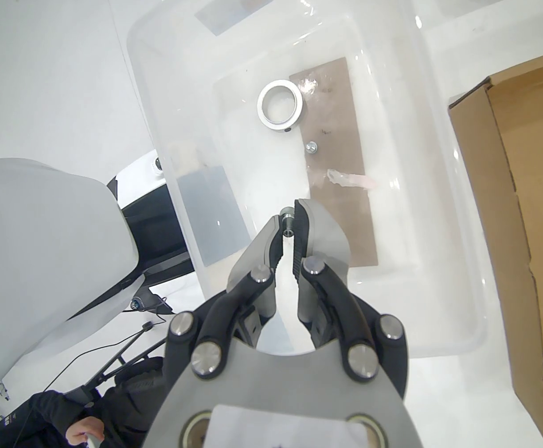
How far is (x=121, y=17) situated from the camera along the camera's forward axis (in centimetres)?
107.8

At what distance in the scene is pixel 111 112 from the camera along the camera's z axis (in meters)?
1.181

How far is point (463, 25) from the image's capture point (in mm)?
159

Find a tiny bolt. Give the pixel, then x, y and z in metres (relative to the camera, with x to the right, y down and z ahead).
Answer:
(311, 146), at (0.044, -0.081, 0.215)

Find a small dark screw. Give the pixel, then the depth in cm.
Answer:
(288,221), 12.7 cm

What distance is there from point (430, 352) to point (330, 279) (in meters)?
0.118

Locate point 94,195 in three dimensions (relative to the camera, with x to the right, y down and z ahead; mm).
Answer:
(-214, -35, 257)

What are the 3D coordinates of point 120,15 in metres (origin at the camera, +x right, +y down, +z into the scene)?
(-0.858, -1.173, 1.078)

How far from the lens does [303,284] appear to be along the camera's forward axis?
89 mm

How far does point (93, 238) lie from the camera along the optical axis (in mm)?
242

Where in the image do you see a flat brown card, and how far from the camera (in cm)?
[341, 123], 21.0 cm

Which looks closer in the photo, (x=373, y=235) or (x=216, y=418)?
(x=216, y=418)

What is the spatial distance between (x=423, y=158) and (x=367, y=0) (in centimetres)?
16.2

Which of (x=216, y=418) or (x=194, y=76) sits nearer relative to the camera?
(x=216, y=418)

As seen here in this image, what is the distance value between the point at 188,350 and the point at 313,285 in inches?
1.94

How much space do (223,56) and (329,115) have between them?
0.140 m

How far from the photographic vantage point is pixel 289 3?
7.83 inches

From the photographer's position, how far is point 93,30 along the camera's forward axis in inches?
44.78

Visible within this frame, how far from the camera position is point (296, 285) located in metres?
0.262

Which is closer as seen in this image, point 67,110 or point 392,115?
point 392,115

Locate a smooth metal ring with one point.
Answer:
(281,104)

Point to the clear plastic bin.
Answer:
[435,275]
